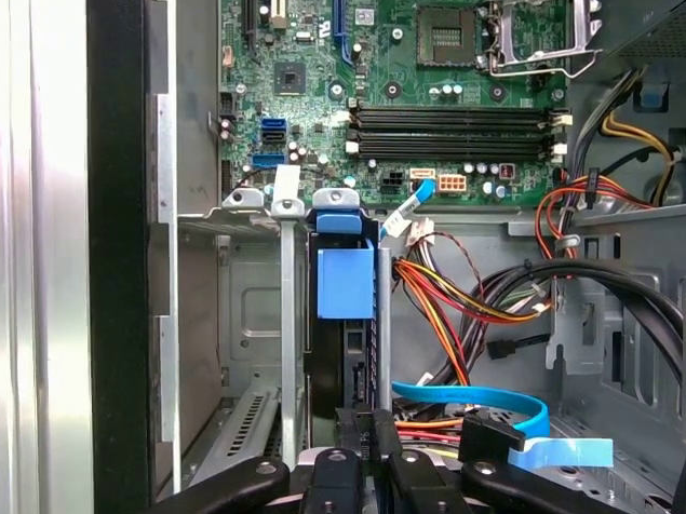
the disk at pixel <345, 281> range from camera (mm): 160
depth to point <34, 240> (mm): 310
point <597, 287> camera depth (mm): 266
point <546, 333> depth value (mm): 317
